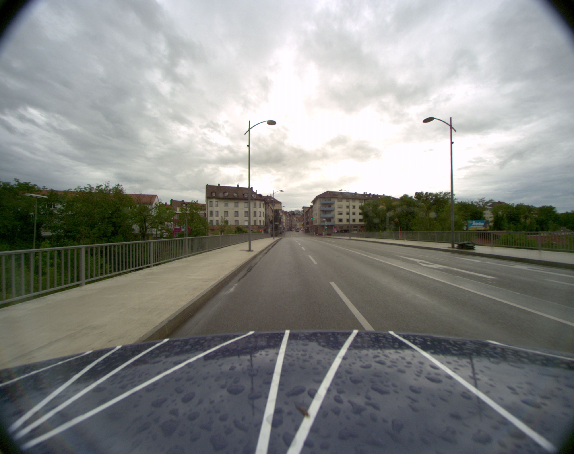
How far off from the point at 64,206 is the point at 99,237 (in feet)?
50.5

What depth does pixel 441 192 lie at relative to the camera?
76694mm

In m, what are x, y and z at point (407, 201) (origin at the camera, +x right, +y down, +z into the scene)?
(44.41, -10.41, 74.99)

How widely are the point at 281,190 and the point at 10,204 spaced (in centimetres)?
4489

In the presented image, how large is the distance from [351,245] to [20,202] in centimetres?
5240

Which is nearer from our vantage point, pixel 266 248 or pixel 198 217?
pixel 266 248

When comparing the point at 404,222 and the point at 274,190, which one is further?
the point at 404,222

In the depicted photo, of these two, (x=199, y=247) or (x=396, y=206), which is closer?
(x=199, y=247)

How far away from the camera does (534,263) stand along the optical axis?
27.4 feet

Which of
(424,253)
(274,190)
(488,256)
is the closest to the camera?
(488,256)

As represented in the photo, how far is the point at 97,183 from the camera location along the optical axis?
3673 cm

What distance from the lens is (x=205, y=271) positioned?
24.3ft

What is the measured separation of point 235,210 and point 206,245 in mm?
58769

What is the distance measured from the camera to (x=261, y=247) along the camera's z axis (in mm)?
17676

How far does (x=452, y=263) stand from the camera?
8.64 metres

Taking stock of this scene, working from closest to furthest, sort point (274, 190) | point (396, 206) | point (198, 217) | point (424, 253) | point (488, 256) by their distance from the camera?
point (488, 256)
point (424, 253)
point (274, 190)
point (198, 217)
point (396, 206)

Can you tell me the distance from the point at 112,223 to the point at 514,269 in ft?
176

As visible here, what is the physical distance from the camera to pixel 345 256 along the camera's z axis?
36.7ft

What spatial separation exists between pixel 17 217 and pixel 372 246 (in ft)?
182

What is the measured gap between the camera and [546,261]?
8160mm

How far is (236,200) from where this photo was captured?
226 ft

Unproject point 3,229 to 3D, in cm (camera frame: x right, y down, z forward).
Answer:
(-4618, -3, 3274)

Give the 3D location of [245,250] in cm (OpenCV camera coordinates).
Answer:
(-315, 154, 1497)
